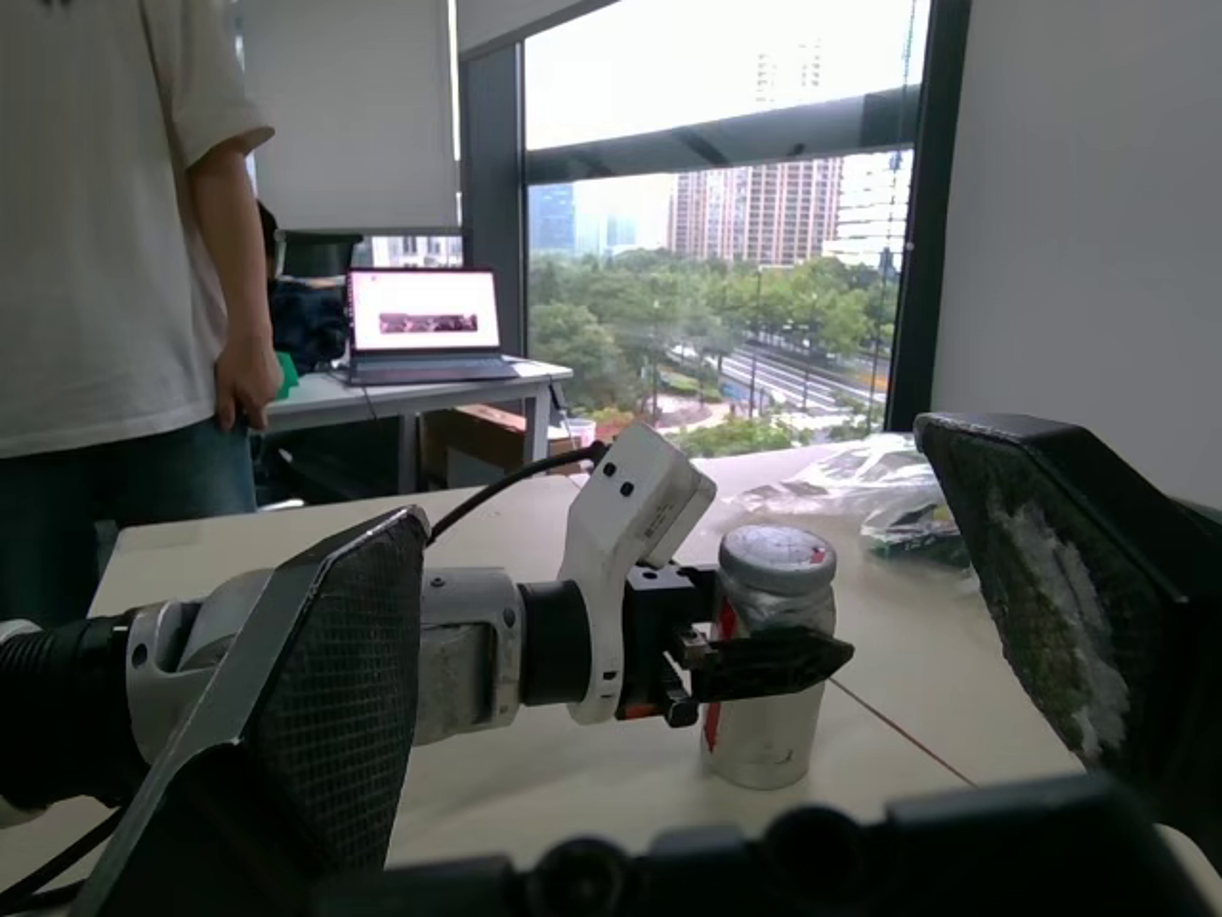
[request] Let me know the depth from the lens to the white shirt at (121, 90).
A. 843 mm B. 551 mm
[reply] A. 843 mm
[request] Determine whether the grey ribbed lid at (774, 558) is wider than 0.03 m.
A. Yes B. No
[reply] A. Yes
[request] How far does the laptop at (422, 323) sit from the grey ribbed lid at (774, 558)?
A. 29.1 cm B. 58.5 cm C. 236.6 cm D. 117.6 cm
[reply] D. 117.6 cm
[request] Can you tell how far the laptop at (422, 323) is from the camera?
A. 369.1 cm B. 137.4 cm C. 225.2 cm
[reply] B. 137.4 cm
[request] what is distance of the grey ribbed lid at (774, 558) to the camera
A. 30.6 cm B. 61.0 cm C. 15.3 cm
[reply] A. 30.6 cm
